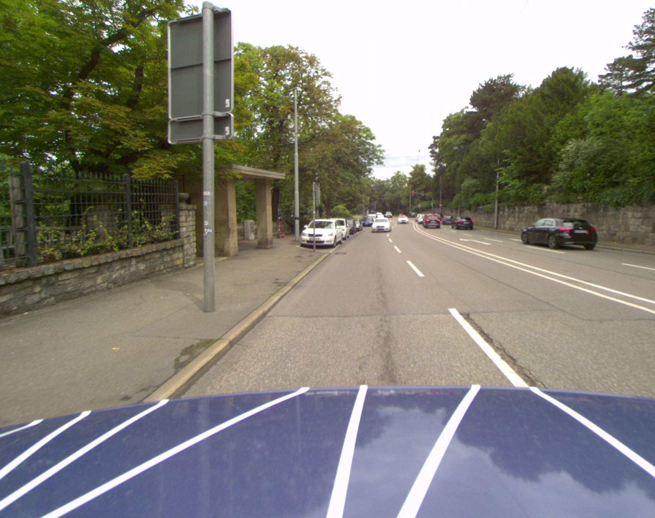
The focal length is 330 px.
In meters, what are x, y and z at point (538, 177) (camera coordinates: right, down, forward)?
(16.30, -6.20, 23.36)

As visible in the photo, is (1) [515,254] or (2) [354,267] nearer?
(2) [354,267]

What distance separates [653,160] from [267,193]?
1662 cm

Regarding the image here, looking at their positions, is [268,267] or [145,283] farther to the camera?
[268,267]

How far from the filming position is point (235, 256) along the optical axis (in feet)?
41.3

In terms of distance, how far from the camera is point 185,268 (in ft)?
31.3

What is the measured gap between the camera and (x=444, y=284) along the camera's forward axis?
890cm

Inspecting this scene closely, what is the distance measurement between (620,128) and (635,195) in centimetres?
562

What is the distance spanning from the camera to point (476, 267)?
11479 millimetres

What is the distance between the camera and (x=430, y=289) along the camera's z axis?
27.2 ft

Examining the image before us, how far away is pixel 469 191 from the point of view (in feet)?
136

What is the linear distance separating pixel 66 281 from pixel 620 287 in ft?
38.6

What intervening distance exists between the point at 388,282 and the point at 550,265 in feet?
22.2

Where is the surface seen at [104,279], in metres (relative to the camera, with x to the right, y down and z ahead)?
(-4.08, 0.33, 6.78)

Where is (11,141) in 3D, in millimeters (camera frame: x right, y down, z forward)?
(-8076, -3082, 9285)

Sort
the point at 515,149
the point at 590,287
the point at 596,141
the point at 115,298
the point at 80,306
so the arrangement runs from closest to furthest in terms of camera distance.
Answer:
the point at 80,306
the point at 115,298
the point at 590,287
the point at 596,141
the point at 515,149

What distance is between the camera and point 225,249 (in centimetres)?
1226

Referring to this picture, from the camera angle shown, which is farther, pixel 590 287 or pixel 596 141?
pixel 596 141

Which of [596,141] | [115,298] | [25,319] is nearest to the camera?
[25,319]

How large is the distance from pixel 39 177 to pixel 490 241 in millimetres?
23975

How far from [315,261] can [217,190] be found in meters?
4.08

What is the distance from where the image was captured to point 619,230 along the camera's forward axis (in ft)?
47.6

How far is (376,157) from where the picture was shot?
25.8m
